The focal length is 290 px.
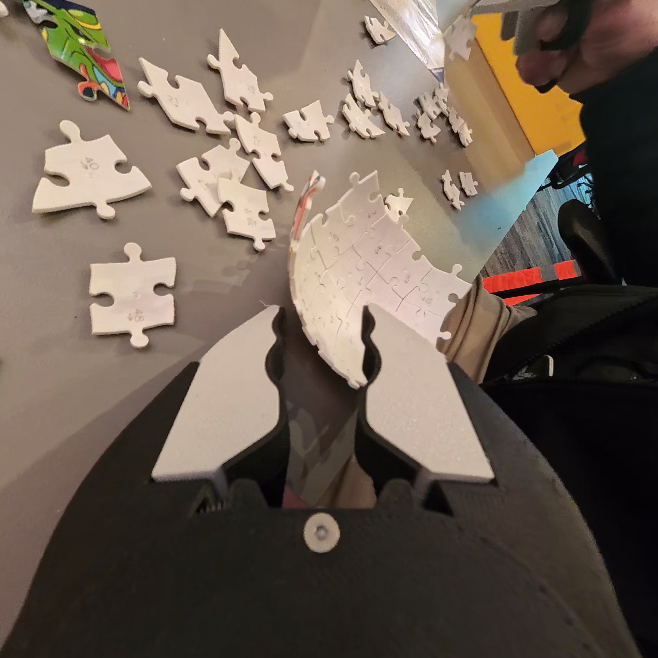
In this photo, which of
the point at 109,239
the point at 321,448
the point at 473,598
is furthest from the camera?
the point at 321,448

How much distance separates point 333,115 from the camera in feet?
0.692

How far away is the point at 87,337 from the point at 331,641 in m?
0.111

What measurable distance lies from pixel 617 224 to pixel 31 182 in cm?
51.5

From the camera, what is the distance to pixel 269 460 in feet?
0.230

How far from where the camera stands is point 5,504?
0.263 ft

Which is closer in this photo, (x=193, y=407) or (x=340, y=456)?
(x=193, y=407)

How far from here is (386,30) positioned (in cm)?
28.2

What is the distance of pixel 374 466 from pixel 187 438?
46 mm

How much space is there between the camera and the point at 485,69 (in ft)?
1.559

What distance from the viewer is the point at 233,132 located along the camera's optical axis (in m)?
0.155

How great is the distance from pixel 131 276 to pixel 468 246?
0.298 metres

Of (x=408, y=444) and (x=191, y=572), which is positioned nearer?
(x=191, y=572)

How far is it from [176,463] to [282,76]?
0.228 meters

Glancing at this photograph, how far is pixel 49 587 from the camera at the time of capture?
0.147ft

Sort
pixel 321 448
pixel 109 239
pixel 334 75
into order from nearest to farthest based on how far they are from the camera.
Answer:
pixel 109 239 → pixel 321 448 → pixel 334 75

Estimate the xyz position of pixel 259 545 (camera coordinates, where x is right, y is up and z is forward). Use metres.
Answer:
(-0.011, -0.035, 0.047)

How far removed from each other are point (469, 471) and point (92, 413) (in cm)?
11.5

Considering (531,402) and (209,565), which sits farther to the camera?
(531,402)

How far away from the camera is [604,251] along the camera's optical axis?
13.89 inches

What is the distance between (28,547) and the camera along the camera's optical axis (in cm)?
8.1

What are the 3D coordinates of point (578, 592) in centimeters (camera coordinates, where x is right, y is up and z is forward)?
(3.9, -4.2, 4.6)

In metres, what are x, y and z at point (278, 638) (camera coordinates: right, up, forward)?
(-0.007, -0.041, 0.038)
